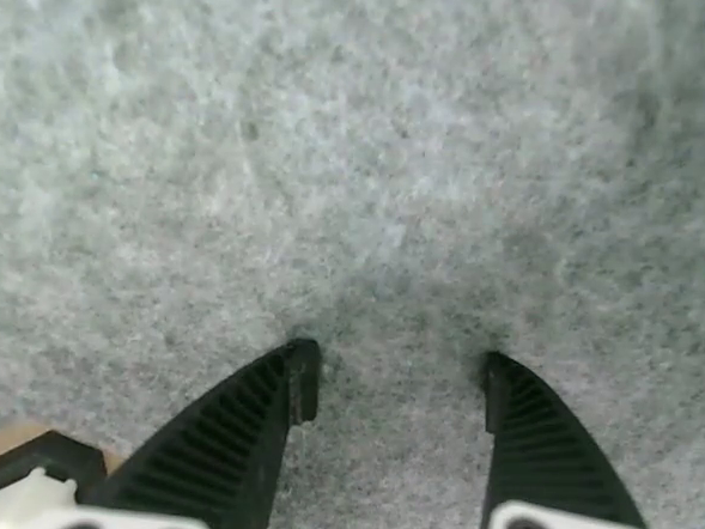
Operator: Along the viewing direction, how far away is the spot at pixel [48, 121]? Answer in a sentence.
Robot: That's 9.7 centimeters.
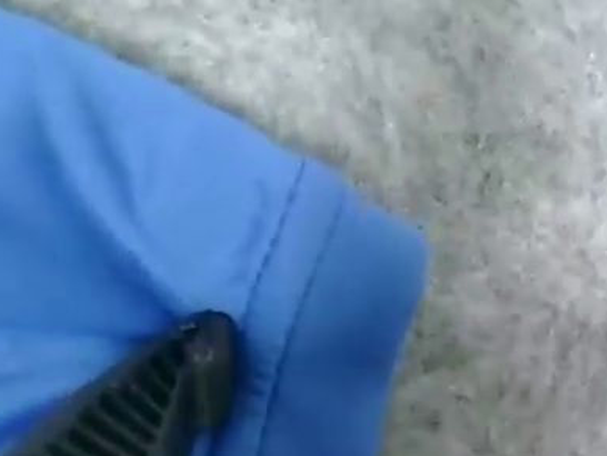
Operator: Along the viewing direction, how far away is the spot at pixel [314, 24]? Answer in a sentence.
Robot: That's 12.9 centimeters.
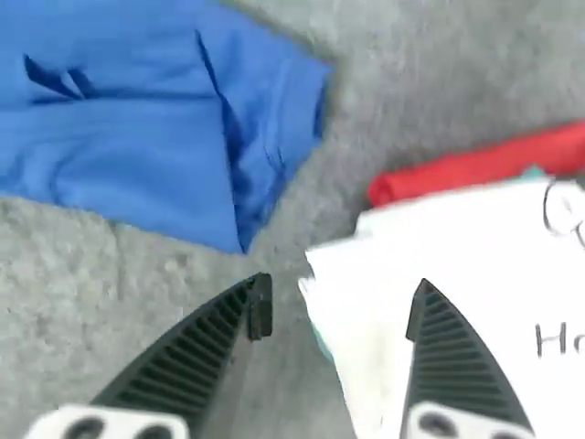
Operator: Along the viewing direction, how far away is the spot at pixel [141, 376]? Answer in a sentence.
Robot: That's 8.4 centimeters.
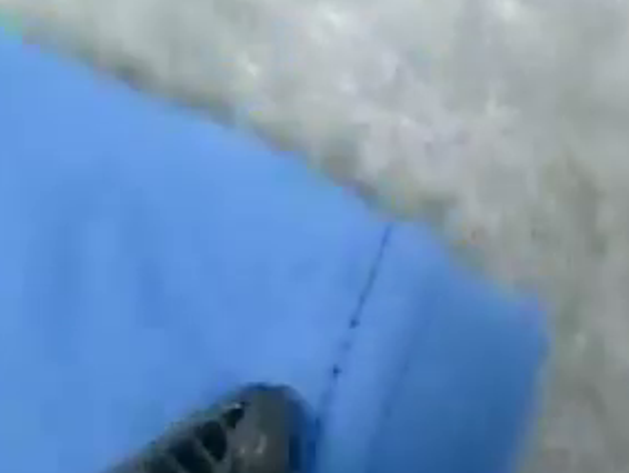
Operator: Along the viewing direction, how far away is the spot at pixel [165, 245]? Answer in a sentence.
Robot: That's 14.1 centimeters.
